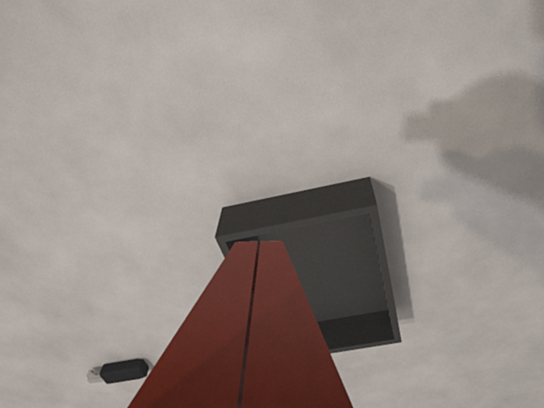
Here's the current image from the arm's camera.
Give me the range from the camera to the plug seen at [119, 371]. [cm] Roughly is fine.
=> roughly 40 cm
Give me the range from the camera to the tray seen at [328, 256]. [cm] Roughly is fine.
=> roughly 32 cm
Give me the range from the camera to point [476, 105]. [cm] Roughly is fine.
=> roughly 25 cm
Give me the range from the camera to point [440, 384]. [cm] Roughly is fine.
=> roughly 41 cm
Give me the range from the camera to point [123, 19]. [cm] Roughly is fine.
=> roughly 23 cm
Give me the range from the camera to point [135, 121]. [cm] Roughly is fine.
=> roughly 27 cm
